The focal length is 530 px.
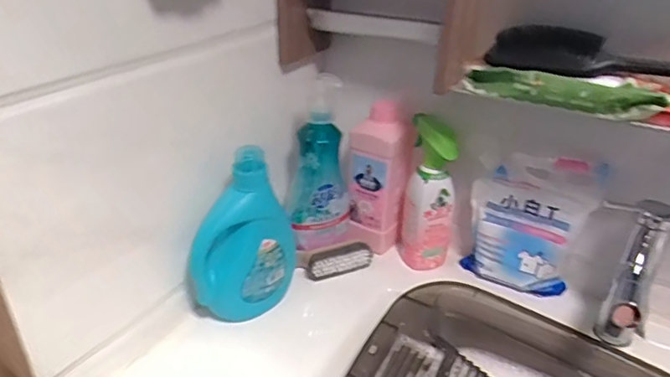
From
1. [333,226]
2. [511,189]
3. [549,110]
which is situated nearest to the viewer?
[549,110]

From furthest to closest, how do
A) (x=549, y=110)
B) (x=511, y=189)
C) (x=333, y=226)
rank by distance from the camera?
1. (x=333, y=226)
2. (x=511, y=189)
3. (x=549, y=110)

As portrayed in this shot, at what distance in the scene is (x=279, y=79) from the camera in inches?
30.67

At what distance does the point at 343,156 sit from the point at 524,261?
1.009ft

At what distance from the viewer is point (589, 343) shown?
0.68 metres

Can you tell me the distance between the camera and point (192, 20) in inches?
23.96

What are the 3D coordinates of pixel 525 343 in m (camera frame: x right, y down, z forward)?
(0.260, 0.212, 0.718)

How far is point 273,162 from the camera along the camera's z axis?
82.4 centimetres

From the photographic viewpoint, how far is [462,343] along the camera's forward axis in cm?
74.4

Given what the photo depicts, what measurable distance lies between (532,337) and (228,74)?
0.55 meters

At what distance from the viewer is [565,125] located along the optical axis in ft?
1.99

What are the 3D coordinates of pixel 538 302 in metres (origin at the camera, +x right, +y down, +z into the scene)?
(0.306, 0.172, 0.789)

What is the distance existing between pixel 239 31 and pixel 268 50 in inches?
2.29

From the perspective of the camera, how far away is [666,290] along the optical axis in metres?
0.73

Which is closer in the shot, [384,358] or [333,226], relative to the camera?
[384,358]

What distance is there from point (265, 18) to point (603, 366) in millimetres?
634

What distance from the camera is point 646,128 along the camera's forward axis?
0.56 m

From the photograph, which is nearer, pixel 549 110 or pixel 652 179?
pixel 549 110

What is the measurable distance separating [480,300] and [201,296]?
1.262ft

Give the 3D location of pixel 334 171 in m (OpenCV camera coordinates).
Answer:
(-0.001, -0.026, 0.790)

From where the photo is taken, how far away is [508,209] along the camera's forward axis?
76.3 cm

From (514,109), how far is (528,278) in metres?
0.29
